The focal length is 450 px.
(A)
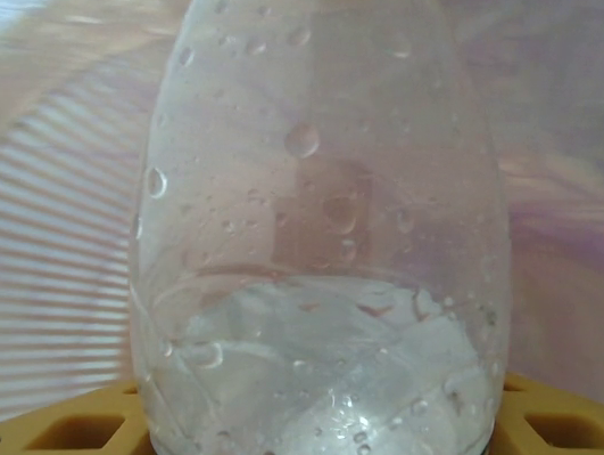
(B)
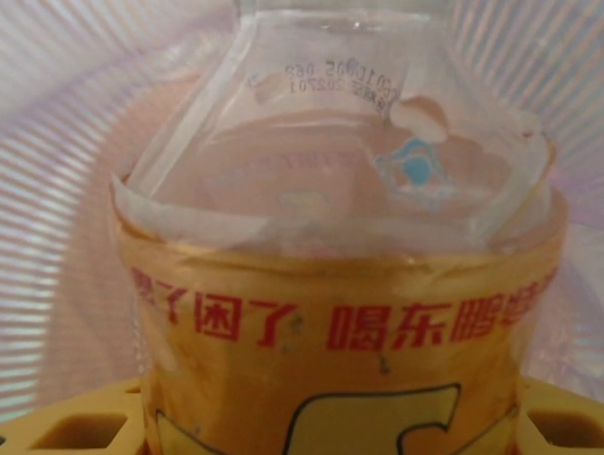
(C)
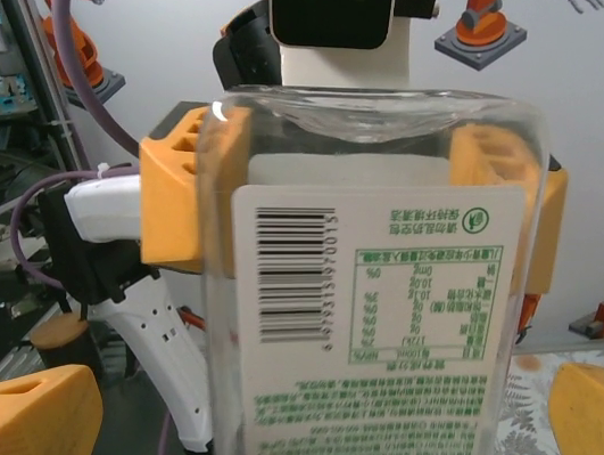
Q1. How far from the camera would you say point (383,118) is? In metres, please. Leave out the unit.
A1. 0.077

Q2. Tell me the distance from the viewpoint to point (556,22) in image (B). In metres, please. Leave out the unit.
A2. 0.145

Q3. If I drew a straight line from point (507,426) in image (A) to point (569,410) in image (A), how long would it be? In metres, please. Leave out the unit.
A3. 0.013

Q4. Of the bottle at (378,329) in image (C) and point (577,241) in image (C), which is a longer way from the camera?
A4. point (577,241) in image (C)

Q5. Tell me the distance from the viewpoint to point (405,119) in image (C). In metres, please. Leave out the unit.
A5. 0.077

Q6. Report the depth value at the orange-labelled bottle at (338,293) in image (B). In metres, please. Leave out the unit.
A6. 0.052

